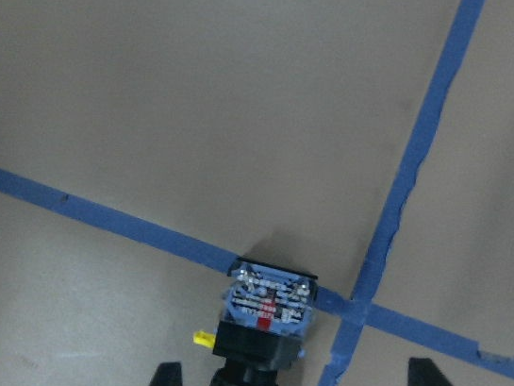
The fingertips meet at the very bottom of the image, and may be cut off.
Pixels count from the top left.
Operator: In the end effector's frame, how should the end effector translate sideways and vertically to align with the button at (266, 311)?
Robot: 10mm left, 22mm up
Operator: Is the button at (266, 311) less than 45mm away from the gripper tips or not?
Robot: yep
